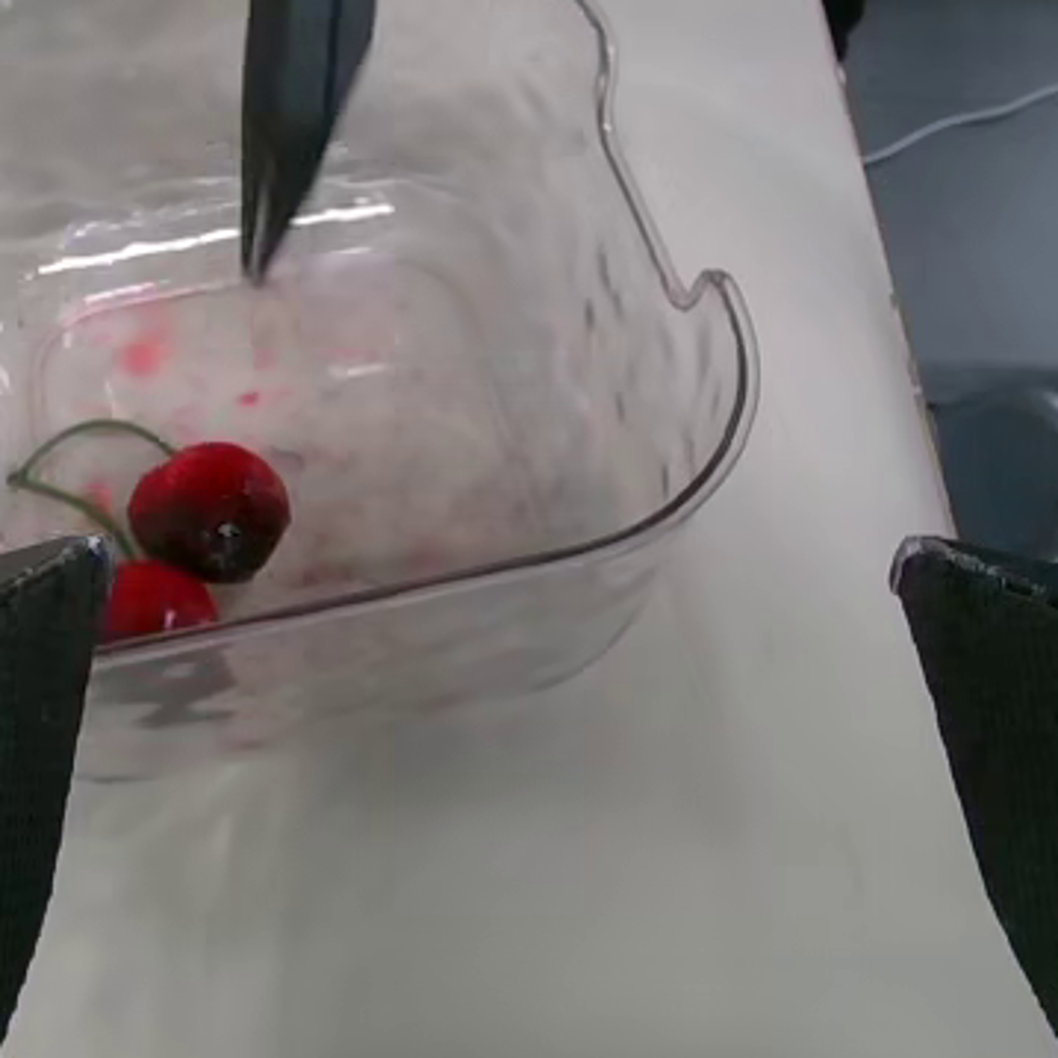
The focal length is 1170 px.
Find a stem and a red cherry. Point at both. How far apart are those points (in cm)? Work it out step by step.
Stem: at (89, 511), depth ≈ 24.8 cm
Red cherry: at (207, 511), depth ≈ 23.0 cm
Difference in the image plane ≈ 2.8 cm
Depth difference = 24.8 - 23.0 = 1.8 cm
Total distance = sqrt(difference in the image plane^2 + depth difference^2) = sqrt(2.8^2 + 1.8^2) = 3.3 cm
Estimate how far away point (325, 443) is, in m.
0.256
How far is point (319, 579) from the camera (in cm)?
23.9
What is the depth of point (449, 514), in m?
0.248
